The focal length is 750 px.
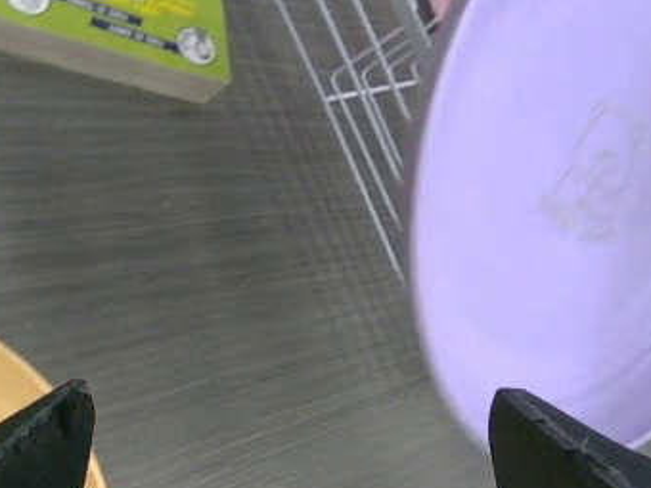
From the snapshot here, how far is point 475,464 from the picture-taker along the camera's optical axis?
487 mm

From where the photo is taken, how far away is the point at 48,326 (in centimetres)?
33.1

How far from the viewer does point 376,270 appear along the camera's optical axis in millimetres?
485

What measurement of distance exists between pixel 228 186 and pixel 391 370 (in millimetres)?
151

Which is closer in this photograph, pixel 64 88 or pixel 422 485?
pixel 64 88

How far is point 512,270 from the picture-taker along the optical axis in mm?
229

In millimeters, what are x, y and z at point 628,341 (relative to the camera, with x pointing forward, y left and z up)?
(274, -111, -36)

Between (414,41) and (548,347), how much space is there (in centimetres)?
21.7

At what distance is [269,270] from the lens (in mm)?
426

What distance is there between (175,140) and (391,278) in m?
0.167

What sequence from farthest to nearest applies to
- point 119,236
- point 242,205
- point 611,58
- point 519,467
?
point 242,205 → point 119,236 → point 611,58 → point 519,467

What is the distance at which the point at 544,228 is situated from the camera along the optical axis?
236mm

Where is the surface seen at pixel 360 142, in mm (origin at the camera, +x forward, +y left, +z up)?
(510, -24, 67)

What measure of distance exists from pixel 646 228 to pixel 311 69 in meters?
0.284

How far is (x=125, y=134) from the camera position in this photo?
0.392 m

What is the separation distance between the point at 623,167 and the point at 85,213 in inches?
9.47

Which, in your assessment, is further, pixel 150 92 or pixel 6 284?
pixel 150 92

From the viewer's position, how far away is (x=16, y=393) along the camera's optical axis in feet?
0.934

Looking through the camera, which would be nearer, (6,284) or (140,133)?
(6,284)

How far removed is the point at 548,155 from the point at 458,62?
0.192 ft

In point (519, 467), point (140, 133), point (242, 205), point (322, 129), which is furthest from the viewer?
point (322, 129)

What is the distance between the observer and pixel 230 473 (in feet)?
1.201

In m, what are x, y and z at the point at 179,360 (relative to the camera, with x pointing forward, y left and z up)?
(0.369, 0.073, -0.058)
